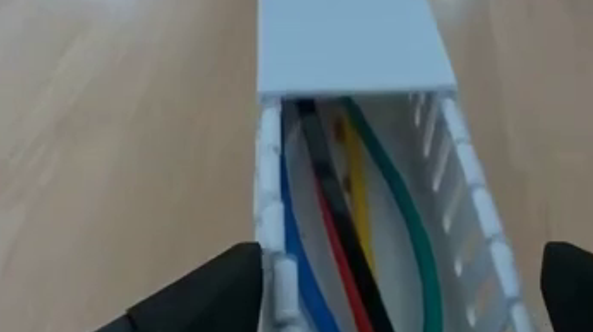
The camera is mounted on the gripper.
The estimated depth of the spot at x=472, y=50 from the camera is 0.22 metres.
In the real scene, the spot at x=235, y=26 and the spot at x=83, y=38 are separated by 0.06 metres, point to point.
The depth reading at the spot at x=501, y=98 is 0.20 metres.
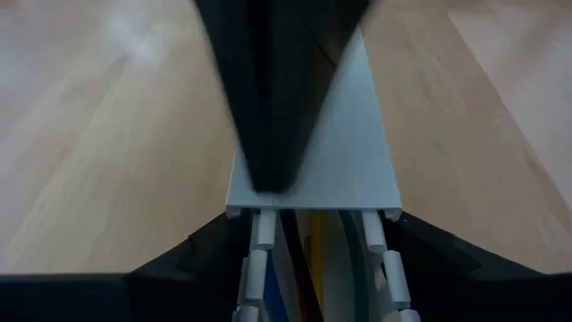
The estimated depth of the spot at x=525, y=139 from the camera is 0.16 metres.
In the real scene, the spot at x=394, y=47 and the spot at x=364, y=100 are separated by 0.13 metres, point to point.
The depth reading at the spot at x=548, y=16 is 0.24 metres.
